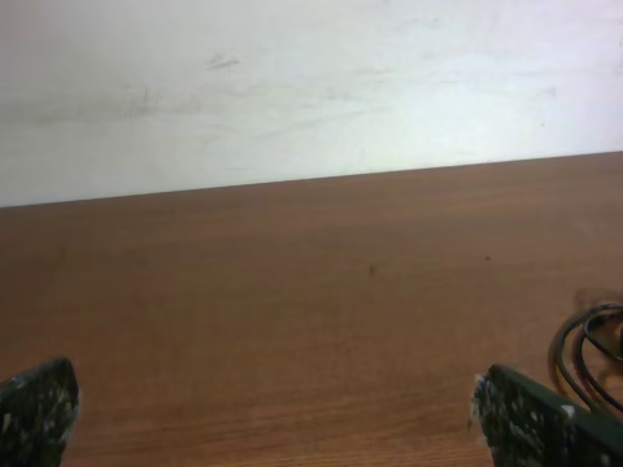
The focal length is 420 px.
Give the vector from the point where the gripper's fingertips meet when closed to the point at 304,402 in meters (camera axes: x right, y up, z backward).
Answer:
(0.001, -0.082, -0.193)

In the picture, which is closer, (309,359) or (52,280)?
(309,359)

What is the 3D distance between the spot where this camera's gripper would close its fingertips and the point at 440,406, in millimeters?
224

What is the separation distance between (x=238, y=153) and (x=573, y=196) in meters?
0.44

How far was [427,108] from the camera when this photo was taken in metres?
0.59

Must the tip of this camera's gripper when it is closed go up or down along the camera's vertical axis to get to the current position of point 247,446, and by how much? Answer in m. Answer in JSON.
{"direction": "down", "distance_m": 0.100}

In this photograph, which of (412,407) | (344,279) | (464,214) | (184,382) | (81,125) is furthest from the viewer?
(81,125)

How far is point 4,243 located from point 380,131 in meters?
0.51

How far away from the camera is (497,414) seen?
9.2 centimetres

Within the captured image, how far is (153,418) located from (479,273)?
1.015 feet

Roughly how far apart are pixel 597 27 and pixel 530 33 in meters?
0.09

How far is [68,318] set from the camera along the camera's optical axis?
14.57 inches

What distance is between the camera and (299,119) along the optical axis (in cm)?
58.0

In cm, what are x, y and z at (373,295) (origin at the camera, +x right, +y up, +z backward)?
(5.5, -5.6, -38.6)

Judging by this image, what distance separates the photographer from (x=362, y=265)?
42.7 cm

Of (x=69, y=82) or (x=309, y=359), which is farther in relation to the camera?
(x=69, y=82)

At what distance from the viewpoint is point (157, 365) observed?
1.049 ft

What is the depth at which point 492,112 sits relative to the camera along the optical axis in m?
0.61

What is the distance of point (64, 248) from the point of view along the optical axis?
47.8 centimetres

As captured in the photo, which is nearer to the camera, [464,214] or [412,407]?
[412,407]

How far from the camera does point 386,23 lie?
53.3cm

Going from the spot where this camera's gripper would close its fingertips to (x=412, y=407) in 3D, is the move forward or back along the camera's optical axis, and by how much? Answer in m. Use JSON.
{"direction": "forward", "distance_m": 0.187}

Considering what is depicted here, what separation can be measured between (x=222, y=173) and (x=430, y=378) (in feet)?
1.36

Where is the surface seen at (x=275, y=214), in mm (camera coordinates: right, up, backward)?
(-46, 24, -528)

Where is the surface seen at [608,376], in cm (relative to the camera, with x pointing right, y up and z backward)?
(20.5, -9.9, -30.1)

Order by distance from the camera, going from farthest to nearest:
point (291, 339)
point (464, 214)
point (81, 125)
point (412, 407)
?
point (81, 125) > point (464, 214) > point (291, 339) > point (412, 407)

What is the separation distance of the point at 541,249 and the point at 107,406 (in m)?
0.42
